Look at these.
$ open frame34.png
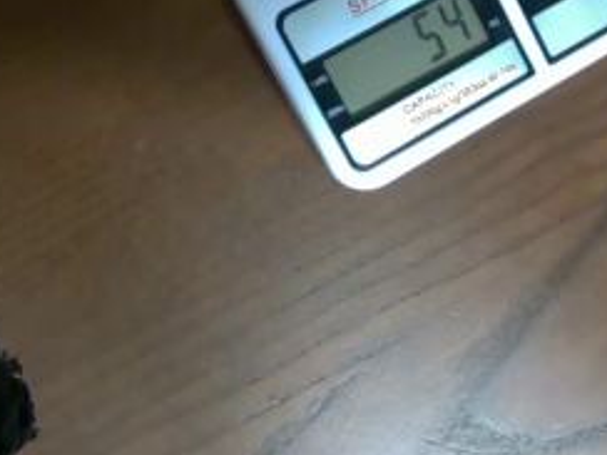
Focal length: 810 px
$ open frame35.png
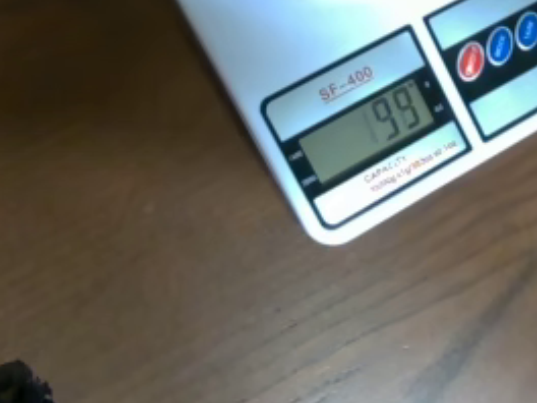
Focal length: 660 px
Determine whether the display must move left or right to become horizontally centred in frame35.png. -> left
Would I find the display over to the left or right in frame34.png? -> right
